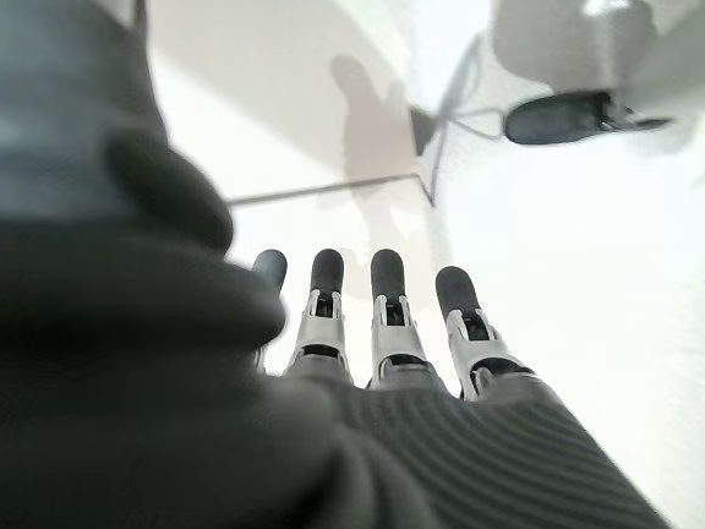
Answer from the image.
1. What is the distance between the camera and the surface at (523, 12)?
around 48.0 cm
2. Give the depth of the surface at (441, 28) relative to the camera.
around 51.5 cm
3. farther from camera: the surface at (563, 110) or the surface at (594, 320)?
the surface at (594, 320)
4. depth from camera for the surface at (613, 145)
around 48.8 cm
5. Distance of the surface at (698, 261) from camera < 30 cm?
no
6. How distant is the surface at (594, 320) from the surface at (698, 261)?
around 13.7 cm
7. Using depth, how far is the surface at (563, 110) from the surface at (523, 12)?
around 14.0 cm
